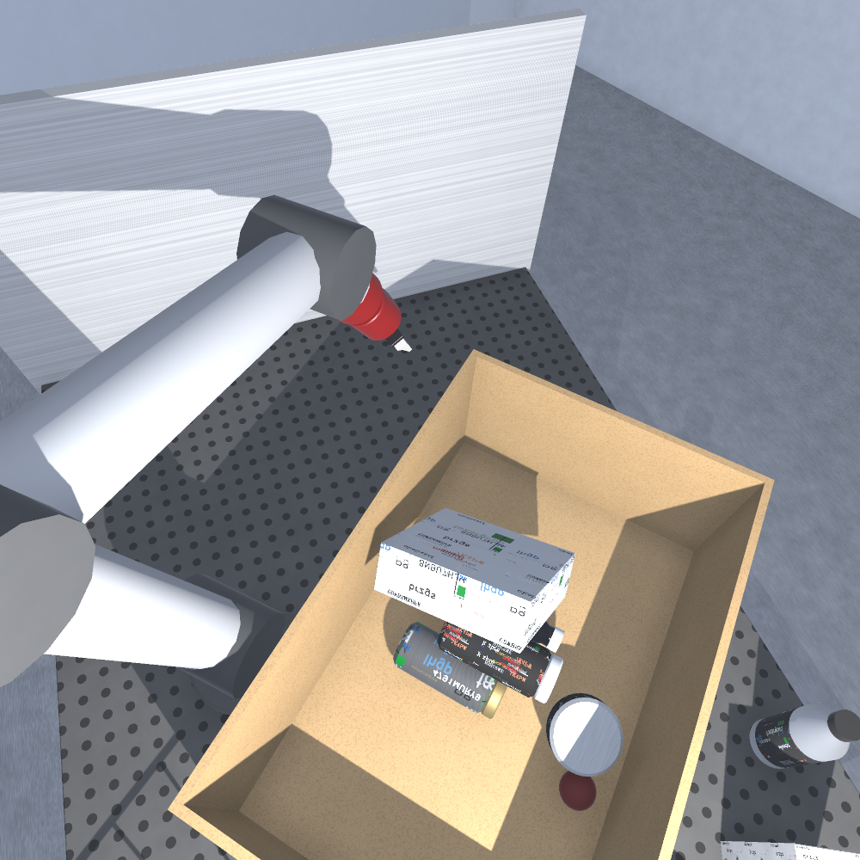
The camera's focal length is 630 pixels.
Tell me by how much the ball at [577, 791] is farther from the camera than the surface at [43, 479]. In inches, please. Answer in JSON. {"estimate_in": 14.8}
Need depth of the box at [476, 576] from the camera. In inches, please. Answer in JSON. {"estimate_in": 26.2}
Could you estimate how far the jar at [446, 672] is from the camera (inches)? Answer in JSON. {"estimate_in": 30.1}
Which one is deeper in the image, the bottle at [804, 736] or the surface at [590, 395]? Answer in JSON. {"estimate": "surface at [590, 395]"}
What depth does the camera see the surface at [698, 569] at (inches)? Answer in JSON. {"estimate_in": 33.5}
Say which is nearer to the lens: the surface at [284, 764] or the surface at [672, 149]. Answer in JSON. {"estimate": "surface at [284, 764]"}
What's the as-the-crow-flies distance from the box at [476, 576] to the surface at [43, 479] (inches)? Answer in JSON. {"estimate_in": 17.1}
